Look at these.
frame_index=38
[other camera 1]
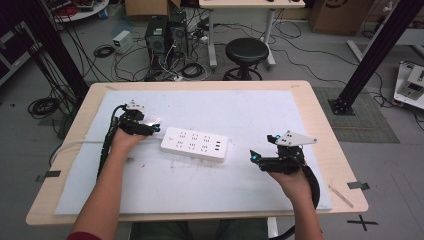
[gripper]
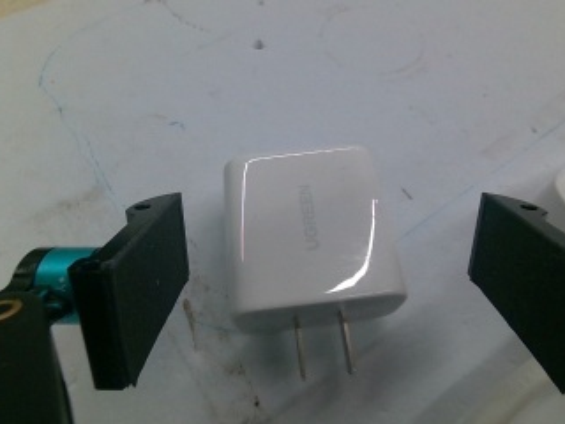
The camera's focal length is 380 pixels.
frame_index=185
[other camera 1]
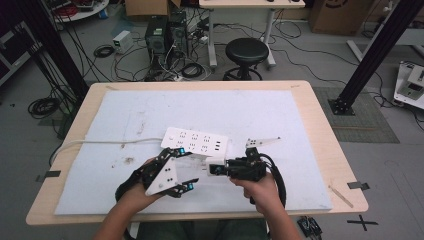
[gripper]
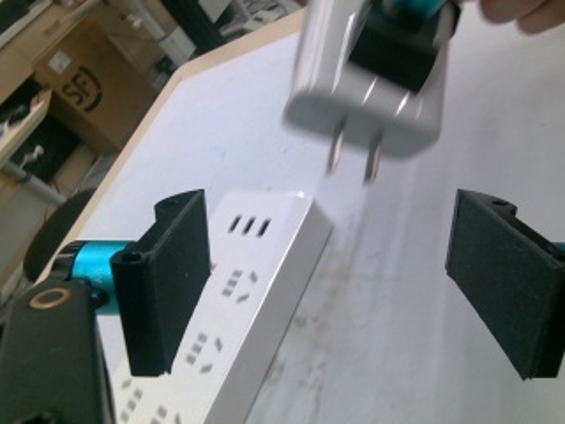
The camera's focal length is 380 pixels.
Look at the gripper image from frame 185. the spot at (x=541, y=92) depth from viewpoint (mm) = 235
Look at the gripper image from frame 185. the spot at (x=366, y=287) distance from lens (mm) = 219
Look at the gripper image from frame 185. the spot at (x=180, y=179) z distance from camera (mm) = 415
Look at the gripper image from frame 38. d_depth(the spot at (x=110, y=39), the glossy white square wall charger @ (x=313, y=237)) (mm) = 83
